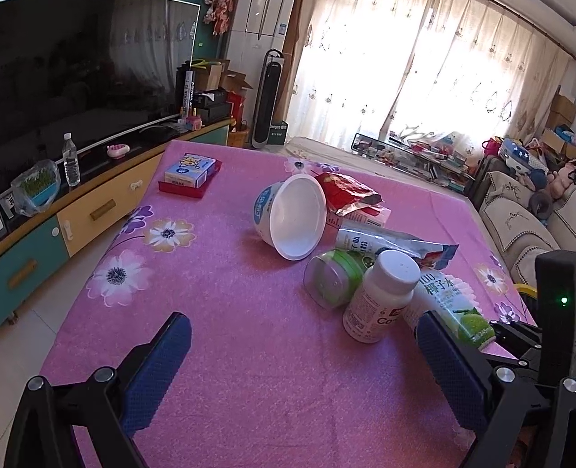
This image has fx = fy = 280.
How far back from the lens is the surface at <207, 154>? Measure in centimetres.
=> The z-distance from the camera to the surface at <207, 154> is 46.7 centimetres.
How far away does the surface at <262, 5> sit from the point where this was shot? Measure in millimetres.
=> From the lens, the surface at <262, 5> is about 1815 millimetres away.
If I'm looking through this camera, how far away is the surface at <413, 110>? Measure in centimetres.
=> The distance from the camera to the surface at <413, 110> is 245.0 centimetres.
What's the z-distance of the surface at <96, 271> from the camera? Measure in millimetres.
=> The surface at <96, 271> is at a depth of 239 millimetres.
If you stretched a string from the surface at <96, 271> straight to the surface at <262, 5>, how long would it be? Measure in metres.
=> The straight-line distance between the surface at <96, 271> and the surface at <262, 5> is 2.568 metres.
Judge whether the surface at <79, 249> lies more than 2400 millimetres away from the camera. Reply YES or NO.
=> NO.
